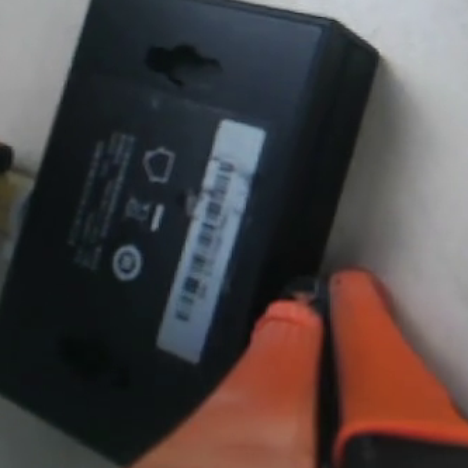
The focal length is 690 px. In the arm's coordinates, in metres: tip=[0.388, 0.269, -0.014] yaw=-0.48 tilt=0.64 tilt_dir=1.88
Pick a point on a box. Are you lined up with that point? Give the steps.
Box: pixel (180, 228)
Spot straight below the gripper: (345, 320)
Offset right in the picture ≈ -0.017 m
Offset up in the picture ≈ 0.016 m
Picture right, in the arm's axes = (cos(yaw), sin(yaw)) = (cos(-0.48), sin(-0.48)) = (0.887, -0.462)
Picture up, in the arm's axes = (-sin(yaw), cos(yaw)) = (0.462, 0.887)
Move = offset right × picture right + offset up × picture up = -0.017 × (0.887, -0.462) + 0.016 × (0.462, 0.887) = (-0.008, 0.022) m
New position = tip + move = (0.388, 0.269) + (-0.008, 0.022) = (0.380, 0.291) m
Distance to move = √((-0.008)² + 0.022²) = 0.023 m
Lined up (within 0.02 m)? 0.023 ≥ 0.02, so no
